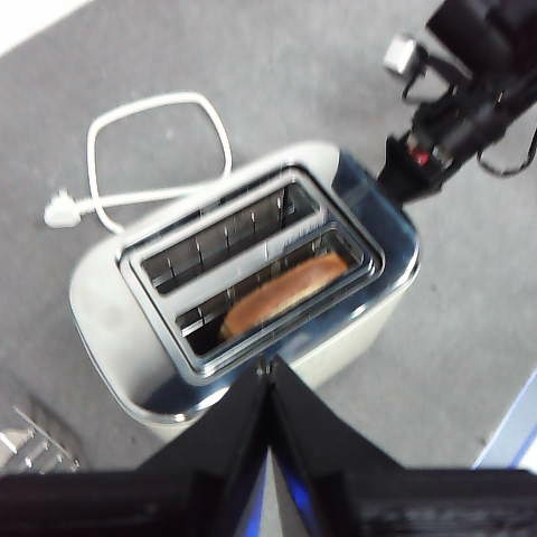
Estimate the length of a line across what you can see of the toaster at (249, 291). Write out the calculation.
True span ≈ 25.1 cm
Edges: (96, 367), (405, 214)
Apparent span = √((405 - 96)² + (367 - 214)²) = 345 px
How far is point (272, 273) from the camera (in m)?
0.387
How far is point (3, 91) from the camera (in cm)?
68.3
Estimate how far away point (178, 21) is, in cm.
75.0
